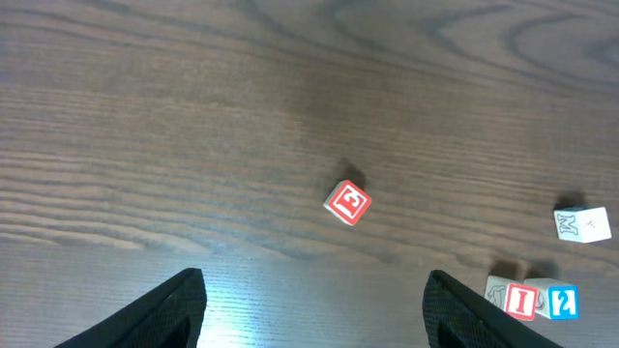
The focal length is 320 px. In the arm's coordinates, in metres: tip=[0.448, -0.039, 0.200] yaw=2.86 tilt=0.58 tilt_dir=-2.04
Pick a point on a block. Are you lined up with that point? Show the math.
Block: at (583, 227)
Going straight down, the gripper lands at: (285, 233)
Gap right in the image ≈ 0.285 m
Gap up in the image ≈ 0.008 m
Image right, in the arm's axes = (cos(yaw), sin(yaw)) = (cos(2.86), sin(2.86)) = (-0.961, 0.278)
Image up, in the arm's axes = (-sin(yaw), cos(yaw)) = (-0.278, -0.961)
Move = gap right × image right + gap up × image up = 0.285 × (-0.961, 0.278) + 0.008 × (-0.278, -0.961) = (-0.276, 0.072) m
Target = tip + move = (0.448, -0.039) + (-0.276, 0.072) = (0.172, 0.033) m
Length of the move = √((-0.276)² + 0.072²) = 0.285 m
Lined up (within 0.02 m)? 0.285 ≥ 0.02, so no
